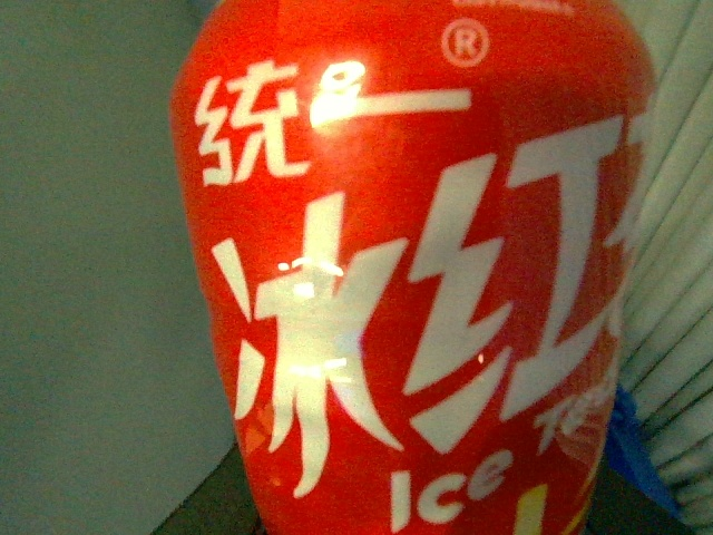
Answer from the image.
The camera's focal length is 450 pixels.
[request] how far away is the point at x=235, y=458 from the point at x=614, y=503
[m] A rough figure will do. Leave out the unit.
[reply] 0.06
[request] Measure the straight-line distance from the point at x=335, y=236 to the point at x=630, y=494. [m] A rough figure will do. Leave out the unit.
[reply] 0.06
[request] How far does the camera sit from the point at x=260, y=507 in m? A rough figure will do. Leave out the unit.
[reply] 0.06
